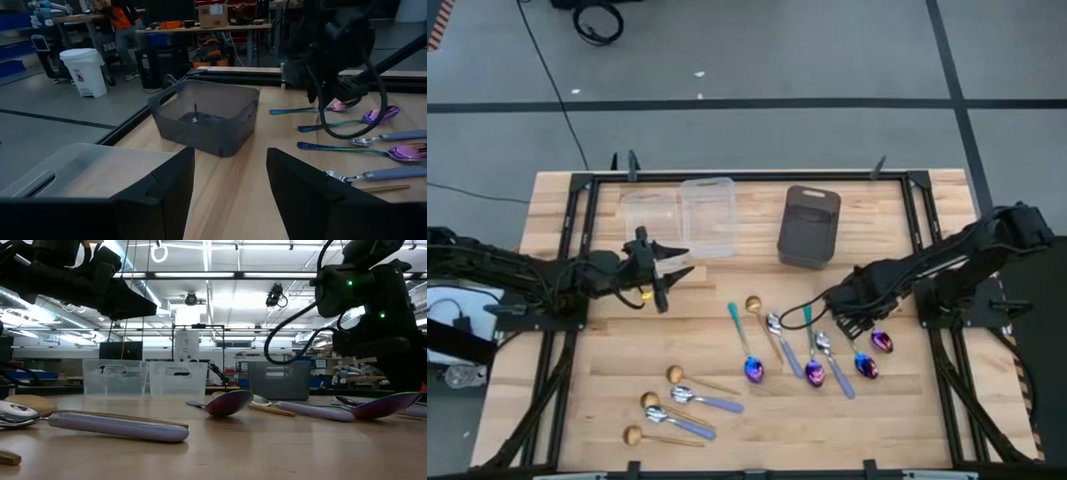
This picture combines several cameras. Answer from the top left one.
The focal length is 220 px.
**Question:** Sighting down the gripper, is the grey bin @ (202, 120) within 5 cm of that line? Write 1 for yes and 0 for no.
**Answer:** 0

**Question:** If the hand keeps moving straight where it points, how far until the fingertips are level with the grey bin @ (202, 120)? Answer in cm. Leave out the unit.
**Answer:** 37.3

